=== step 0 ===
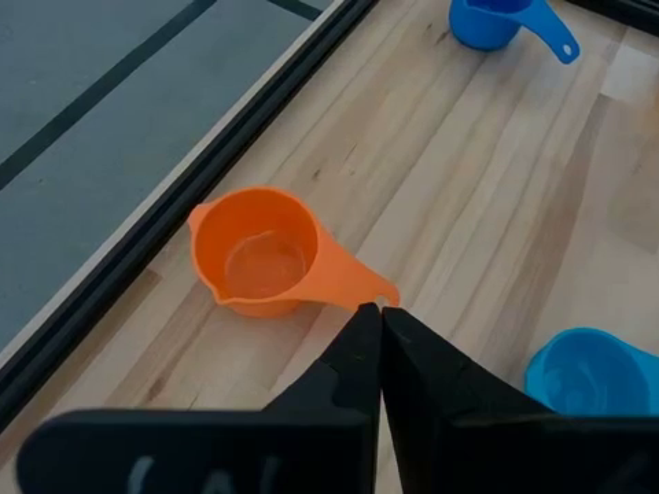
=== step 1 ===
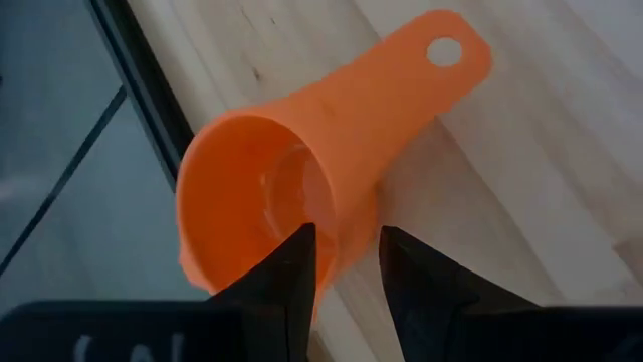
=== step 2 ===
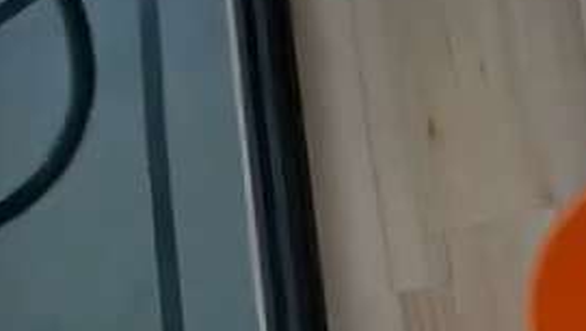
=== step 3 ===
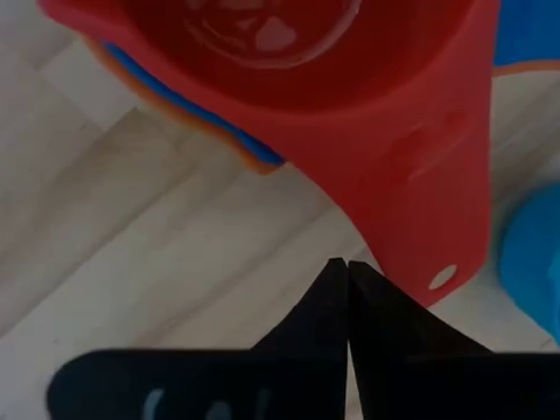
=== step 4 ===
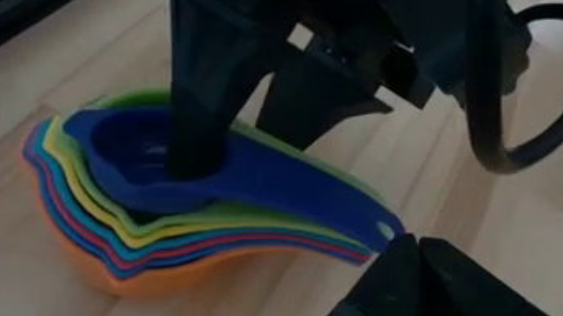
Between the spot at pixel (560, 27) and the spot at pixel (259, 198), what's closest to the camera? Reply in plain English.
The spot at pixel (259, 198) is closest.
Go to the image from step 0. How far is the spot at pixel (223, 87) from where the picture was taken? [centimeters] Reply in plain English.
159 cm.
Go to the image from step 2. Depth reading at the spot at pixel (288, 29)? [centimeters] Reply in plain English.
Depth: 35 cm.
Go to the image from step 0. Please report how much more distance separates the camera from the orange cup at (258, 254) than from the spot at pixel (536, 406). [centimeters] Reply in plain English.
The orange cup at (258, 254) sits 29 cm further back.
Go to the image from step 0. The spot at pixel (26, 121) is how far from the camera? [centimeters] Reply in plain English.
Roughly 151 cm from the viewpoint.
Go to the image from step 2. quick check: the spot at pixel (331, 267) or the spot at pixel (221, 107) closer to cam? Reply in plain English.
The closer one is the spot at pixel (331, 267).
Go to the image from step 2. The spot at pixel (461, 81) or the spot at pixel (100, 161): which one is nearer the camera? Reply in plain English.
The spot at pixel (461, 81) sits closer.
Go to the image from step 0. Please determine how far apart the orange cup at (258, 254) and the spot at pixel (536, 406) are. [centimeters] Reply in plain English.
~30 cm
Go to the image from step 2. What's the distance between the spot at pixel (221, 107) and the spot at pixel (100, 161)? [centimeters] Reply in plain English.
They're about 46 cm apart.
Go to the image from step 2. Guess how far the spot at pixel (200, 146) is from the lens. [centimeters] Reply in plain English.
Depth: 169 cm.
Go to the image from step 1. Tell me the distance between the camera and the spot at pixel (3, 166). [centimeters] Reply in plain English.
The camera is 261 cm from the spot at pixel (3, 166).
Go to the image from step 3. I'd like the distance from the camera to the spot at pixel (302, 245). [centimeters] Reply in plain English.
14 cm or so.
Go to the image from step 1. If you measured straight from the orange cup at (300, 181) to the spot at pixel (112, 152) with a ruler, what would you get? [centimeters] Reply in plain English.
~199 cm
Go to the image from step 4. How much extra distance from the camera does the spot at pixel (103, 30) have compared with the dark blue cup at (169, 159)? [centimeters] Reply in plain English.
Something like 11 cm.
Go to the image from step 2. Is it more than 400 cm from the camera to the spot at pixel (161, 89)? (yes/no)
No
